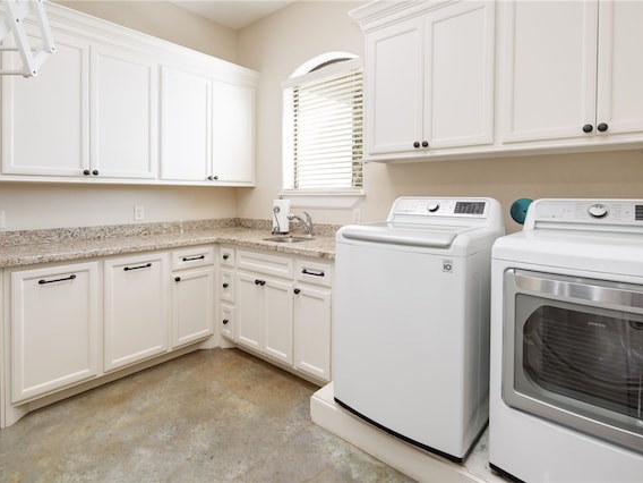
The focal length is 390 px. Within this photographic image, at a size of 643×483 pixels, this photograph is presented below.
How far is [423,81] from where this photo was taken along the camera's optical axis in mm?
2198

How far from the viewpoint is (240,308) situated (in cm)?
305

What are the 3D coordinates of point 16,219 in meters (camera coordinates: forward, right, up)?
(2.61, -2.02, 0.15)

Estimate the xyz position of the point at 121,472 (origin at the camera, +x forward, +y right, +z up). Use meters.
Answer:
(1.82, -0.93, -1.07)

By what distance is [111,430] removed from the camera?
2.14 m

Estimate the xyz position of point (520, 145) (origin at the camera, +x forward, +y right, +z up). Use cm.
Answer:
(192, 97, 47)

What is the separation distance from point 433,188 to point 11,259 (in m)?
2.47

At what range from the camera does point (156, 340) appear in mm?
2822

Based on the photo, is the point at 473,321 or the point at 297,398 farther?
the point at 297,398

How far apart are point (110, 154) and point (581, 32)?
2.82 meters

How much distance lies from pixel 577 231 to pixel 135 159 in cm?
280

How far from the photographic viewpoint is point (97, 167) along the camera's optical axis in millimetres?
2674

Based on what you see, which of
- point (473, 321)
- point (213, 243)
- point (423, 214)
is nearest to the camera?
point (473, 321)

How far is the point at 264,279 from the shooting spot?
2831 mm

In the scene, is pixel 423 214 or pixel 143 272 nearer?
pixel 423 214

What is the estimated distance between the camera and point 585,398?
4.34ft

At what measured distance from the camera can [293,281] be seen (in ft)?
8.65

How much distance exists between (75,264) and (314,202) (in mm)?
1767

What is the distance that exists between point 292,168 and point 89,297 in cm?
191

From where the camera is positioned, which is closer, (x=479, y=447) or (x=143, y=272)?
(x=479, y=447)

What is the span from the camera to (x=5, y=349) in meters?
2.12

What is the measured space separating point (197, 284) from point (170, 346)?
495 millimetres

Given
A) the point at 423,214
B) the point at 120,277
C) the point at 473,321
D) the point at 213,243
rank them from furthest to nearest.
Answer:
the point at 213,243, the point at 120,277, the point at 423,214, the point at 473,321
